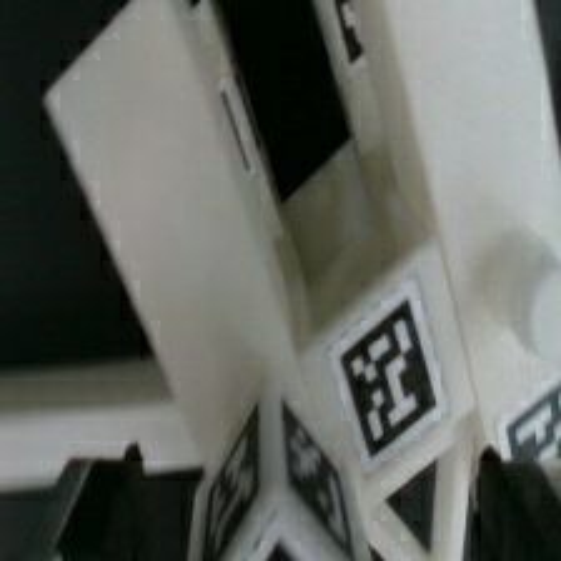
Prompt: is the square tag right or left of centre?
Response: right

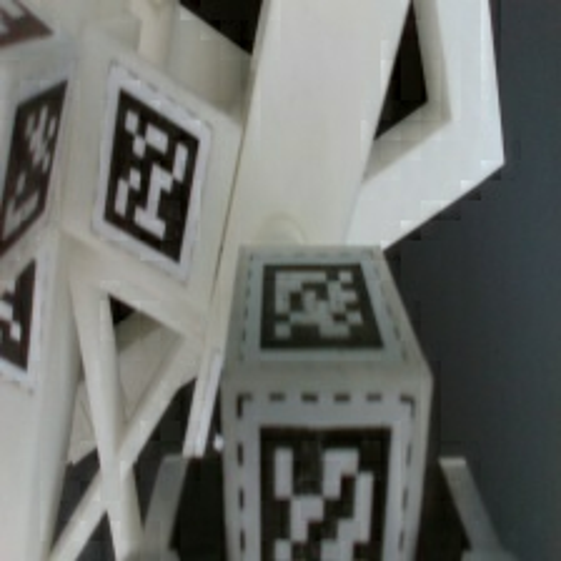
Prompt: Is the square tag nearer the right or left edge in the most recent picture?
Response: left

